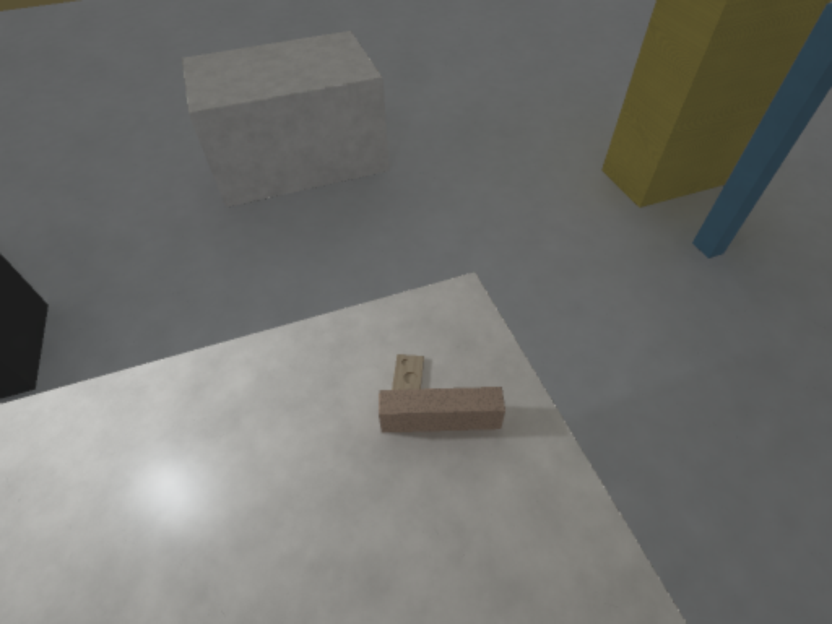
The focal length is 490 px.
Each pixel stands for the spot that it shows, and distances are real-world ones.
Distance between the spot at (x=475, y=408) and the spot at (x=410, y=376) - 5 inches
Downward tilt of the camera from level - 51 deg
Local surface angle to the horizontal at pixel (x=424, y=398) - 0 deg
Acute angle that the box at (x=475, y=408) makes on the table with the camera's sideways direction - 1 deg
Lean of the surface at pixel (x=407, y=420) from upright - 2 deg
